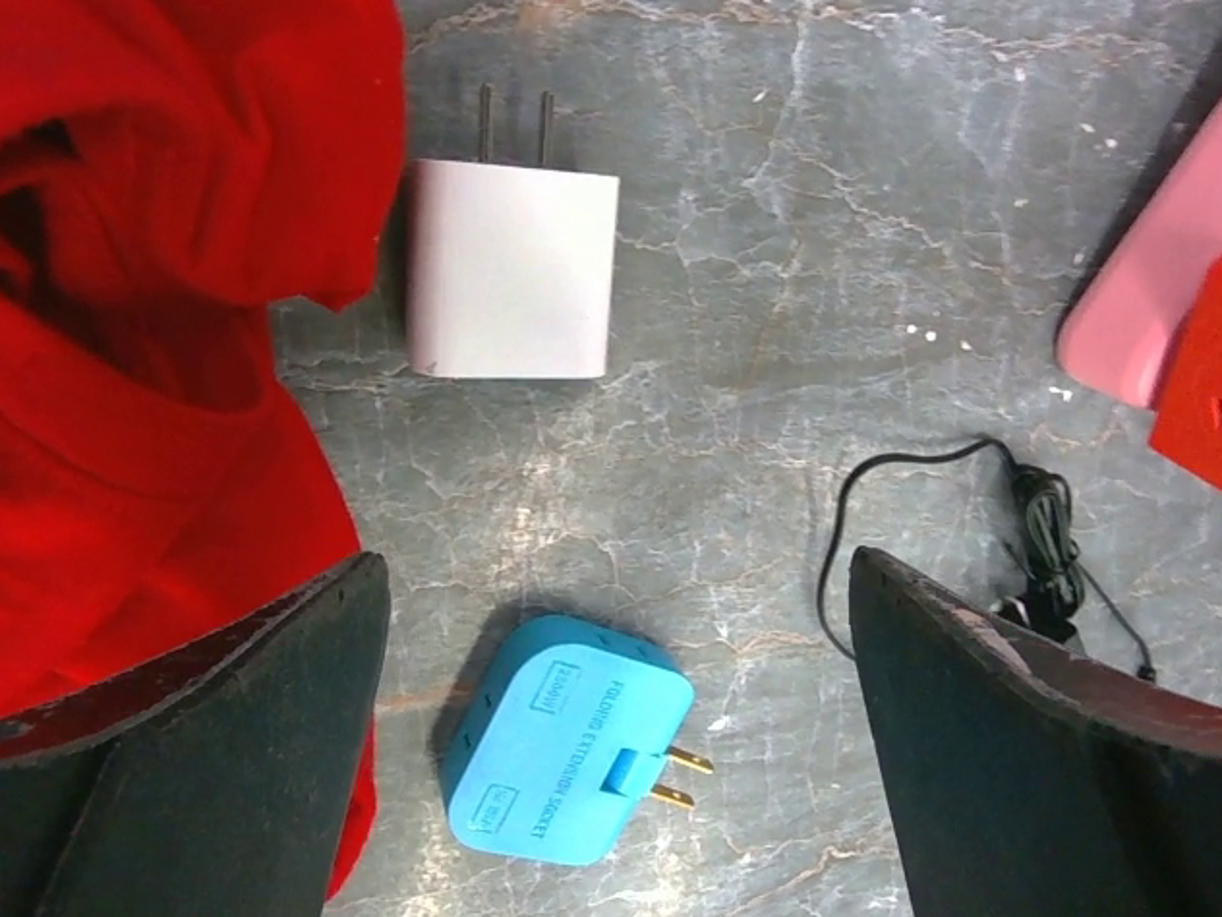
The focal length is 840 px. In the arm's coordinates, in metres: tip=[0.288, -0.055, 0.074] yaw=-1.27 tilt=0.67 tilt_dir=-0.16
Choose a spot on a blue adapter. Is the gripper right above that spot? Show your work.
Blue adapter: pixel (559, 749)
Going straight down, the gripper lands at: (528, 469)
Error right in the picture: about 0.002 m
Error up in the picture: about -0.073 m
Picture right, in the arm's axes = (cos(yaw), sin(yaw)) = (cos(-1.27), sin(-1.27)) = (0.296, -0.955)
Picture up, in the arm's axes = (-sin(yaw), cos(yaw)) = (0.955, 0.296)
Move = error right * picture right + error up * picture up = 0.002 * (0.296, -0.955) + (-0.073) * (0.955, 0.296) = (-0.069, -0.024) m
Goal = tip + move = (0.288, -0.055) + (-0.069, -0.024) = (0.219, -0.079) m
Distance to move = sqrt((-0.069)^2 + (-0.024)^2) = 0.073 m
Lined up (within 0.02 m)? 0.073 >= 0.02, so no
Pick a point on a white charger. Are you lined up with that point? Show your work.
White charger: pixel (513, 227)
Going straight down, the gripper lands at: (528, 469)
Error right in the picture: about -0.008 m
Error up in the picture: about 0.059 m
Picture right, in the arm's axes = (cos(yaw), sin(yaw)) = (cos(-1.27), sin(-1.27)) = (0.296, -0.955)
Picture up, in the arm's axes = (-sin(yaw), cos(yaw)) = (0.955, 0.296)
Move = error right * picture right + error up * picture up = -0.008 * (0.296, -0.955) + 0.059 * (0.955, 0.296) = (0.054, 0.025) m
Goal = tip + move = (0.288, -0.055) + (0.054, 0.025) = (0.342, -0.030) m
Distance to move = sqrt(0.054^2 + 0.025^2) = 0.060 m
Lined up (within 0.02 m)? 0.060 >= 0.02, so no
